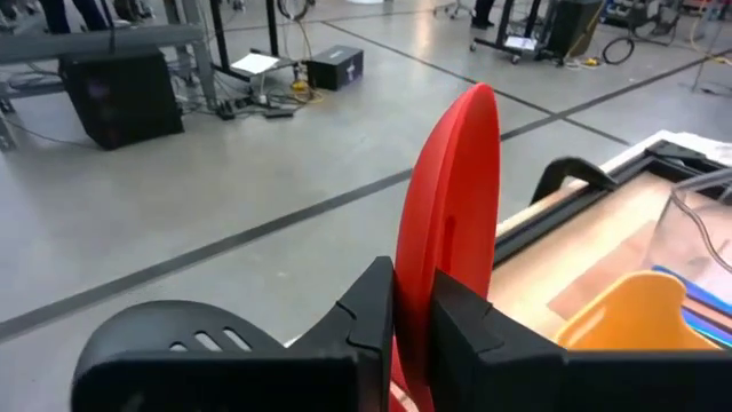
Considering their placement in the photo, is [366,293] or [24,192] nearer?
[366,293]

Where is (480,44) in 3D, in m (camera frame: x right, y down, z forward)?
(1.164, -1.705, 3.839)

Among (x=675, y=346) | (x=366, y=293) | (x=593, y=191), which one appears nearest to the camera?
(x=366, y=293)

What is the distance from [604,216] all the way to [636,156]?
158 millimetres

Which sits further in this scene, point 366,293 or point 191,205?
point 191,205

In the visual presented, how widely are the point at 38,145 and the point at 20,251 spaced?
3.006 feet

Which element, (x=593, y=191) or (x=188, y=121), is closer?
(x=593, y=191)

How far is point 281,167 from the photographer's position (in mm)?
1965

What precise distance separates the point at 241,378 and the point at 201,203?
1.826 m

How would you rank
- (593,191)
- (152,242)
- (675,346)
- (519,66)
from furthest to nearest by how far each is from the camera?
(519,66)
(152,242)
(593,191)
(675,346)

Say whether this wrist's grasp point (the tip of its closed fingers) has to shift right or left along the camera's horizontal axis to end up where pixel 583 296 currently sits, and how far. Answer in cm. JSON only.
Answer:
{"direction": "right", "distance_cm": 19.9}

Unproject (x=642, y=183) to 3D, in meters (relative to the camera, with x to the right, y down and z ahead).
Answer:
(0.397, -0.035, 0.533)

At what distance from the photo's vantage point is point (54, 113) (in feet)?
7.591

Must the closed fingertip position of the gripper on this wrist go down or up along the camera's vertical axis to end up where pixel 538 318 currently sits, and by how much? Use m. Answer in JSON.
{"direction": "down", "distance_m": 0.081}

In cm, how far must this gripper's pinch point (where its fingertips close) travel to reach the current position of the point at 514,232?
33.6

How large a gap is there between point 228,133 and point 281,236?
3.351 feet

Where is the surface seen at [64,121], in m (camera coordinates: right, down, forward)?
(-1.865, -0.525, 2.241)

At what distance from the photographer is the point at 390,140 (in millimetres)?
2263

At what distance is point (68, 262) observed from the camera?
1379 mm

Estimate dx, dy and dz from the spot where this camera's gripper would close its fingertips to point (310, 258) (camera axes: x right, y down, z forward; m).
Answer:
(-0.241, 0.179, 1.349)

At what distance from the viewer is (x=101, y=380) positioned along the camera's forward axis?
0.115 feet

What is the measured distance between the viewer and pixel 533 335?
0.063 metres

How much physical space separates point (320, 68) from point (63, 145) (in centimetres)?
168.1

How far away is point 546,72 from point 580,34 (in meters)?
0.480

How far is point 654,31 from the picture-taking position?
4081mm

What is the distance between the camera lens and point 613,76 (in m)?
3.426

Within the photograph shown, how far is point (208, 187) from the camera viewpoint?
179.6cm
